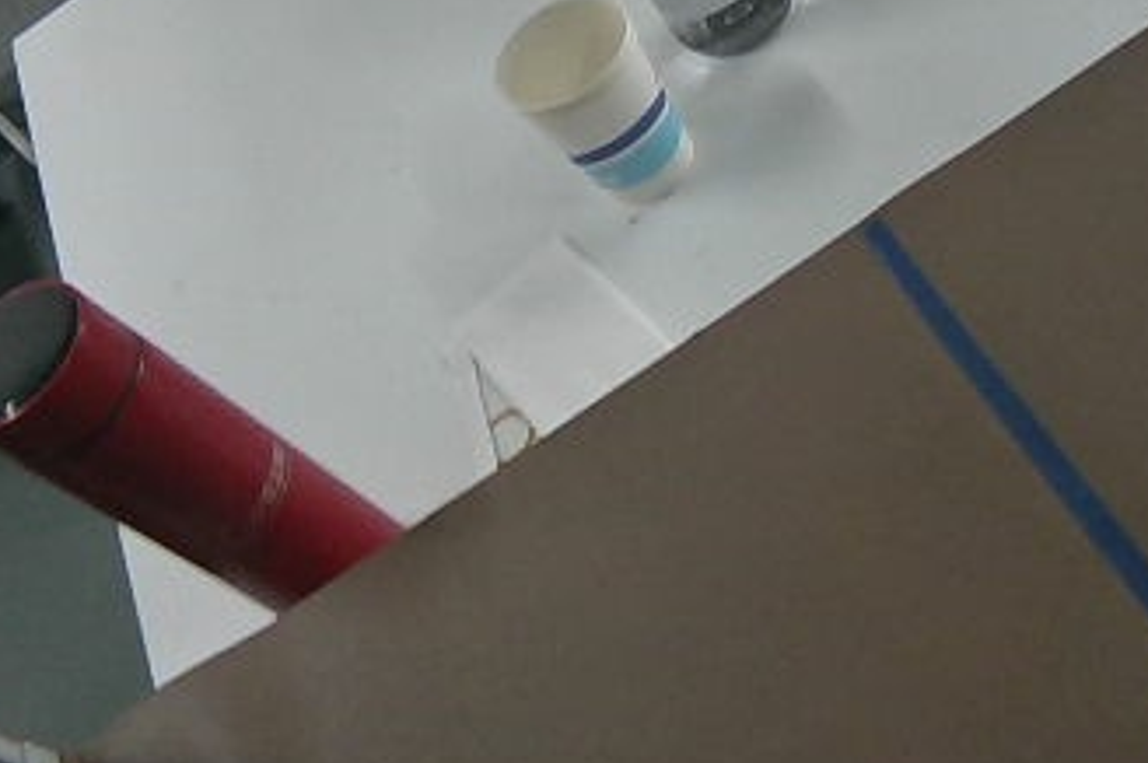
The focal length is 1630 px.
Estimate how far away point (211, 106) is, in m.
0.998
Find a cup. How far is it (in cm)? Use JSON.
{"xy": [579, 71], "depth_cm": 75.3}
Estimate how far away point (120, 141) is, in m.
1.016
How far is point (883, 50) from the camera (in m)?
0.794
